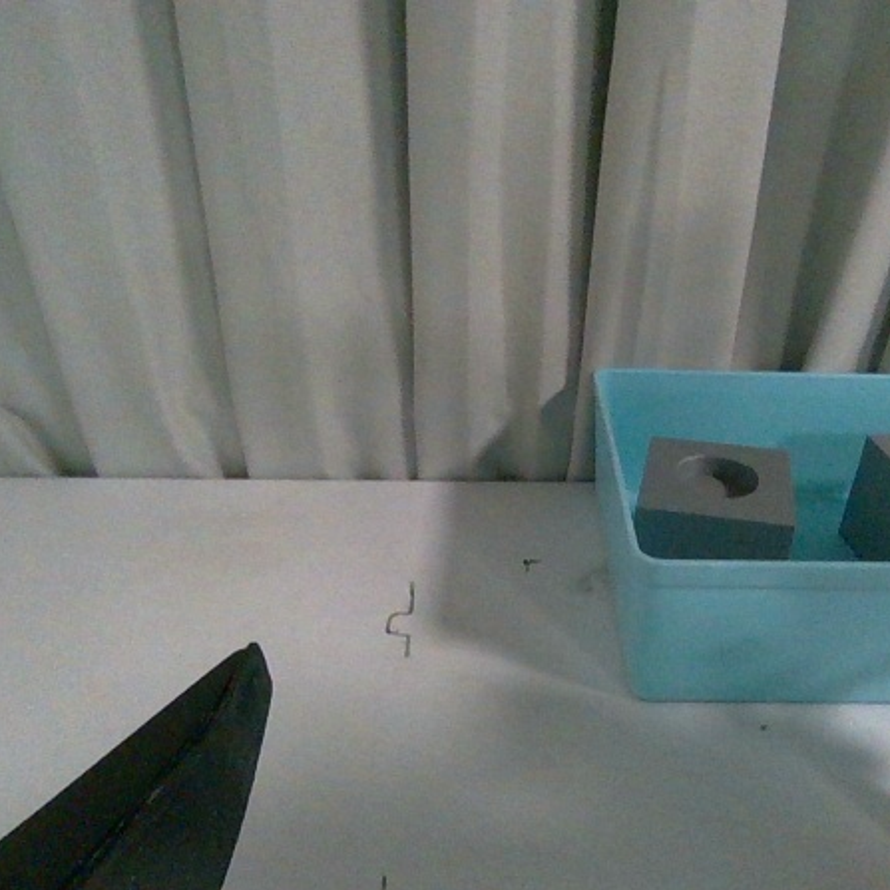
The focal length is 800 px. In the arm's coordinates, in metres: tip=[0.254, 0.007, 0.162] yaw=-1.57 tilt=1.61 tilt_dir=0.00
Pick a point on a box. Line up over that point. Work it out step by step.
Box: at (803, 626)
Where the gripper would land: below the picture
Offset right in the picture ≈ 0.153 m
Offset up in the picture ≈ 0.245 m
Picture right, in the arm's axes = (cos(yaw), sin(yaw)) = (cos(-1.57), sin(-1.57)) = (0.001, -1.000)
Picture up, in the arm's axes = (-sin(yaw), cos(yaw)) = (1.000, 0.001)
Move = offset right × picture right + offset up × picture up = 0.153 × (0.001, -1.000) + 0.245 × (1.000, 0.001) = (0.245, -0.153) m
Target = tip + move = (0.254, 0.007) + (0.245, -0.153) = (0.499, -0.146) m
Length of the move = √(0.245² + (-0.153)²) = 0.289 m
Lined up before the move (within 0.02 m)? 0.289 ≥ 0.02, so no
